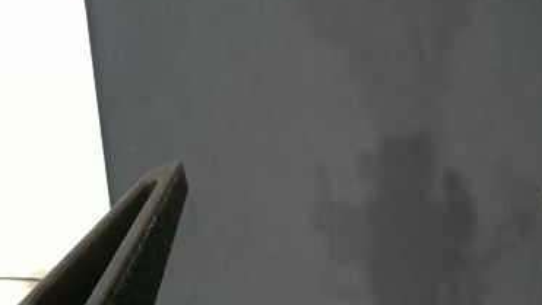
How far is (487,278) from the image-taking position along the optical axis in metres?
0.368

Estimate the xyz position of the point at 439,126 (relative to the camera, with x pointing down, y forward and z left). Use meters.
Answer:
(-0.021, 0.373, -0.136)

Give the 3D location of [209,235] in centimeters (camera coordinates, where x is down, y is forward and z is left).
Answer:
(7.5, 43.0, 5.4)

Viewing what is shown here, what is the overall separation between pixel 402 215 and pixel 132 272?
32.5cm

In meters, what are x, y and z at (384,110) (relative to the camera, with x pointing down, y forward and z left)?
(-0.034, 0.384, -0.094)

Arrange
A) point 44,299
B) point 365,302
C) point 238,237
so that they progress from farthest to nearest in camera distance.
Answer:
point 238,237, point 365,302, point 44,299

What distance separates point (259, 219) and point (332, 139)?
0.095 meters

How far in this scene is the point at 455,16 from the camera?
0.366 meters

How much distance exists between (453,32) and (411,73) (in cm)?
4.5

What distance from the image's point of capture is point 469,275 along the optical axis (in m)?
0.371

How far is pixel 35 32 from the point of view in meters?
0.464

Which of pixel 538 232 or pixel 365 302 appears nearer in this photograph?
pixel 538 232

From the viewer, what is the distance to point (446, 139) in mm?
372

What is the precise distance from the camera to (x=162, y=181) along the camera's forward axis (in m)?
0.115

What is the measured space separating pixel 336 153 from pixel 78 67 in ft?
0.806

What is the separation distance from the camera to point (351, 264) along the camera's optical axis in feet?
1.304

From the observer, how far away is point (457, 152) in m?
0.370

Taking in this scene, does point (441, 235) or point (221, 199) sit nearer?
point (441, 235)

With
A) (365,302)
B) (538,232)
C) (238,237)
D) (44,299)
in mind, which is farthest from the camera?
(238,237)

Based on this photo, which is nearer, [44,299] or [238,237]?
[44,299]

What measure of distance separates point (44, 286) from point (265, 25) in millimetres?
348

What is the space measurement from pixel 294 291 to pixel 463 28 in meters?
0.260

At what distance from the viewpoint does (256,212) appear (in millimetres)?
417
